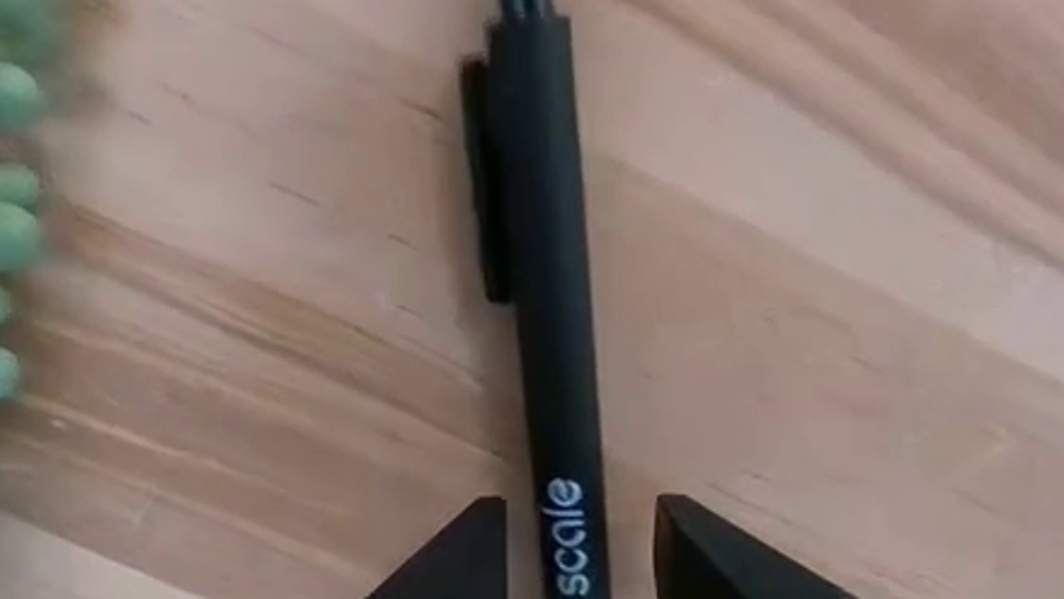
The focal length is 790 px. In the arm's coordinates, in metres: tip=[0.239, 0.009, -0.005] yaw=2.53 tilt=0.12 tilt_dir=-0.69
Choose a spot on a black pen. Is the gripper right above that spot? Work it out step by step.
Black pen: pixel (519, 93)
Where the gripper would land: (593, 528)
Gap right in the picture ≈ -0.010 m
Gap up in the picture ≈ 0.056 m
Picture right, in the arm's axes = (cos(yaw), sin(yaw)) = (cos(2.53), sin(2.53)) = (-0.819, 0.574)
Picture up, in the arm's axes = (-sin(yaw), cos(yaw)) = (-0.574, -0.819)
Move = gap right · picture right + gap up · picture up = -0.010 · (-0.819, 0.574) + 0.056 · (-0.574, -0.819) = (-0.024, -0.052) m
New position = tip + move = (0.239, 0.009) + (-0.024, -0.052) = (0.215, -0.043) m
Distance to move = √((-0.024)² + (-0.052)²) = 0.057 m
Lined up (within 0.02 m)? 0.057 ≥ 0.02, so no
